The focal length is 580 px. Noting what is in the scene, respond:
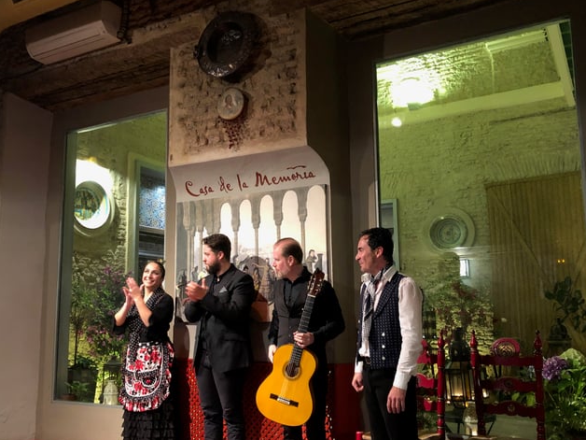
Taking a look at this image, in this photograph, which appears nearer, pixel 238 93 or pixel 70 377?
pixel 238 93

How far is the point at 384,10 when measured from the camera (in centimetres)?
436

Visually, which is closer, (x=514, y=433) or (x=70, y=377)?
(x=514, y=433)

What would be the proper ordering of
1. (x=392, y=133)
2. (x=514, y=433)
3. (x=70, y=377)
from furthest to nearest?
1. (x=70, y=377)
2. (x=392, y=133)
3. (x=514, y=433)

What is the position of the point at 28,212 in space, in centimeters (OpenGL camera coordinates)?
(-271, 8, -589)

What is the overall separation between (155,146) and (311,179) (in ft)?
7.12

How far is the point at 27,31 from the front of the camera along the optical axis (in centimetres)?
525

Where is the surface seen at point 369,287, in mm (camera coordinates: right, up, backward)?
(439, -385, -3344)

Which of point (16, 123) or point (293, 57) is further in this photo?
point (16, 123)

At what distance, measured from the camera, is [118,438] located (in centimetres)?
508

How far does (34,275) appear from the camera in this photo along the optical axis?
589cm

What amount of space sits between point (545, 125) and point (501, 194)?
58 centimetres

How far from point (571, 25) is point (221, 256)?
2844 millimetres

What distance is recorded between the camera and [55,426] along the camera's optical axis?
18.1ft

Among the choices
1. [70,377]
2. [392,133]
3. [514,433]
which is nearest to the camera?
[514,433]

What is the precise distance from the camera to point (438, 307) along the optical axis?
14.6 feet

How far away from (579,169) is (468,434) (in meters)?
1.91

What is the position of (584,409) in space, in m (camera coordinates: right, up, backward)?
(1.81, -1.18, -3.65)

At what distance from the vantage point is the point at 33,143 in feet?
19.8

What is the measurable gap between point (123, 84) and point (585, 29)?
3.95m

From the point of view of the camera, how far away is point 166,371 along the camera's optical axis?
167 inches

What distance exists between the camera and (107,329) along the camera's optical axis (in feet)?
18.5

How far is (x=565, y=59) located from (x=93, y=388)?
16.0 ft
